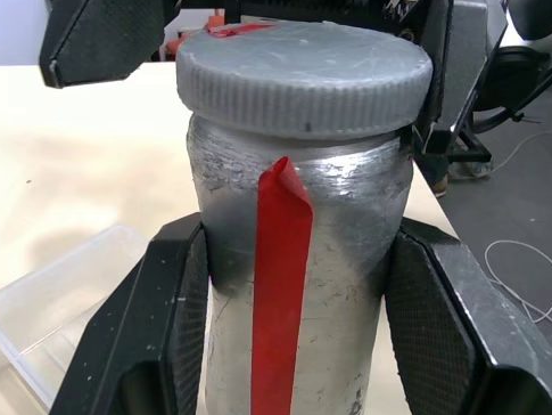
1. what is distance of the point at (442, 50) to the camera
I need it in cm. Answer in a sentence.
The point at (442, 50) has a depth from the camera of 7.7cm.
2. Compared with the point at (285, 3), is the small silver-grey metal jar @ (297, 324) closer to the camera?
yes
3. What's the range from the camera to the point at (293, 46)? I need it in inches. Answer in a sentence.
The distance between the lens and the point at (293, 46) is 3.2in.
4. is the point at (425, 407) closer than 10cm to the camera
yes
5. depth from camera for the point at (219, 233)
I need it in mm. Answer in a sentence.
The point at (219, 233) sits 84mm from the camera.
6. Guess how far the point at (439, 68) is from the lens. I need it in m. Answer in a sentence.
From the viewpoint of this photo, the point at (439, 68) is 0.075m away.
